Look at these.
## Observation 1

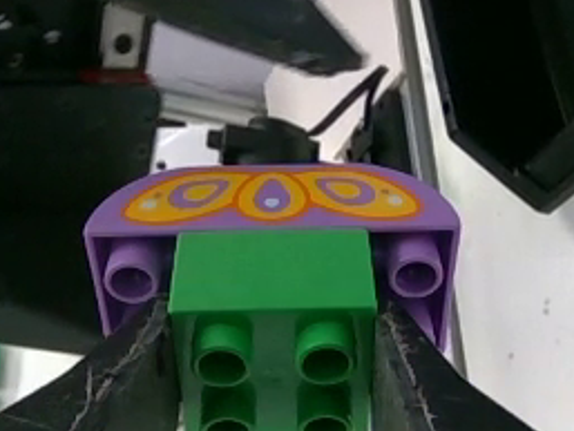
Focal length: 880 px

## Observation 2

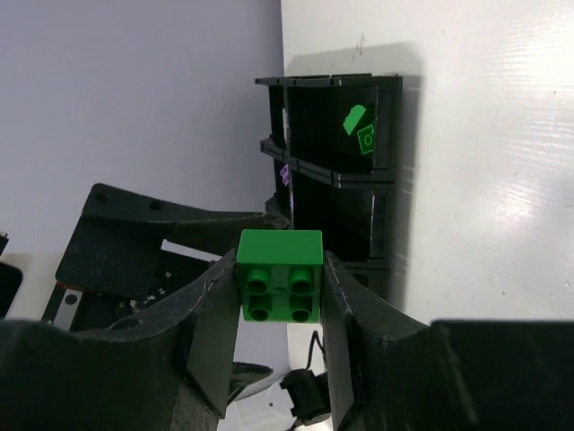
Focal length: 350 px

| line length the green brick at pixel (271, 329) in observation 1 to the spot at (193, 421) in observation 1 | 0.021 meters |
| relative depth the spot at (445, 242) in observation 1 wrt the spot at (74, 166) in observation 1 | -0.082 meters |
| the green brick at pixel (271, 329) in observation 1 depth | 0.136 meters |
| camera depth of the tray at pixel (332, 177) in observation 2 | 0.447 meters |
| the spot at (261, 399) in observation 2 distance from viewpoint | 0.578 meters |
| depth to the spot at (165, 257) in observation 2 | 0.235 meters |
